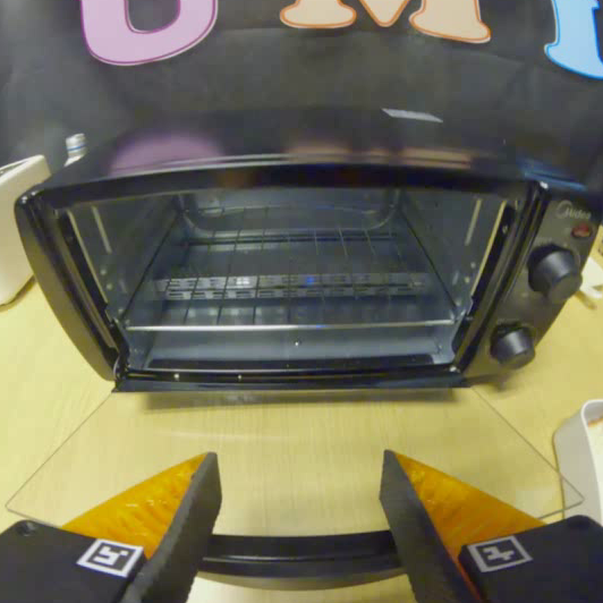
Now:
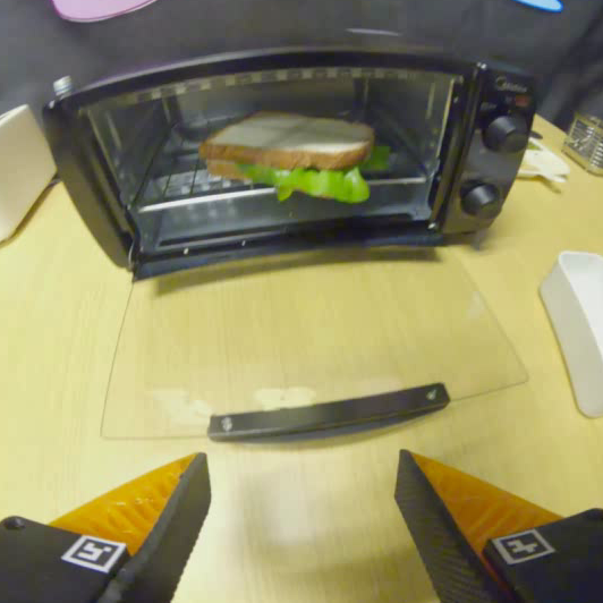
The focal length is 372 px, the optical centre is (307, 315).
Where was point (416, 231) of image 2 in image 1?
[435, 374]
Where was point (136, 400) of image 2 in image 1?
hidden
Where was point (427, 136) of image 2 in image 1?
[463, 267]
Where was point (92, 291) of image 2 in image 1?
[78, 391]
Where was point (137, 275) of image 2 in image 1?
[122, 389]
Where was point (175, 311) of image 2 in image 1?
[158, 433]
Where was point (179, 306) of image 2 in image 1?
[164, 429]
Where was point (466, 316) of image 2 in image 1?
[474, 473]
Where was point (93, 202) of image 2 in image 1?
[74, 311]
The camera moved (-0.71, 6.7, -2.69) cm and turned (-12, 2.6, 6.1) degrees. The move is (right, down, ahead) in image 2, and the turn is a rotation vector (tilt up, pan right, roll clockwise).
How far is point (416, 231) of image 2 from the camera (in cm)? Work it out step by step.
In image 1: (435, 374)
Lens distortion: too large to triangulate
Depth by eye ~ 30.5 cm
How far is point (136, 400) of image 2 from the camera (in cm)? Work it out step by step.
In image 1: hidden, so can't triangulate
Depth by eye ~ 23.8 cm
